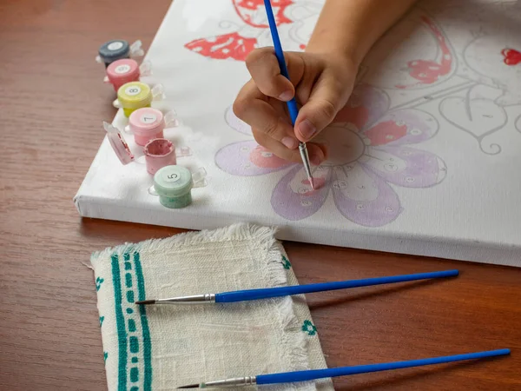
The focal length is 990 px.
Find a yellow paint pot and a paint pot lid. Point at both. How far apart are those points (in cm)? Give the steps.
Yellow paint pot: at (134, 96), depth ≈ 61.8 cm
Paint pot lid: at (118, 143), depth ≈ 57.9 cm
Difference across the image ≈ 3.2 cm
Depth difference = 61.8 − 57.9 = 3.9 cm
Total distance = √(difference across the image² + depth difference²) = √(3.2² + 3.9²) = 5.0 cm
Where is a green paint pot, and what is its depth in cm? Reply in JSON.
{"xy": [174, 186], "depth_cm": 55.5}
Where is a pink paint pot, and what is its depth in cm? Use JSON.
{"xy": [149, 124], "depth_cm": 59.8}
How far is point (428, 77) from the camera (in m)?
0.650
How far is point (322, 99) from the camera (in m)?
0.568
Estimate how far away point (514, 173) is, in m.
0.584
